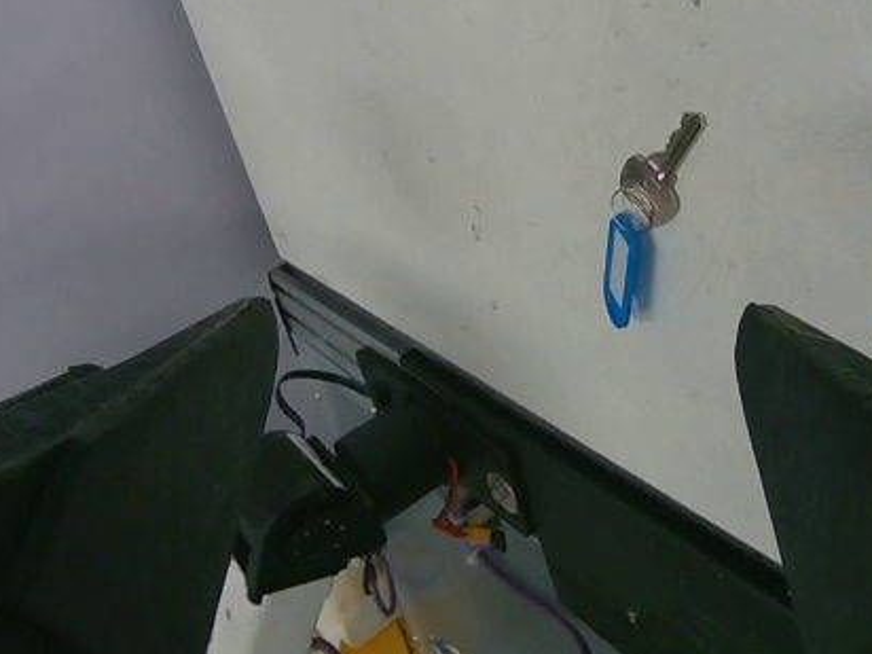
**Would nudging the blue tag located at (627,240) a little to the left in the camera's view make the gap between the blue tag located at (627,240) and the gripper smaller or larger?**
Smaller

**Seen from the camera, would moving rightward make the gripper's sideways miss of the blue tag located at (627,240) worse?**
No

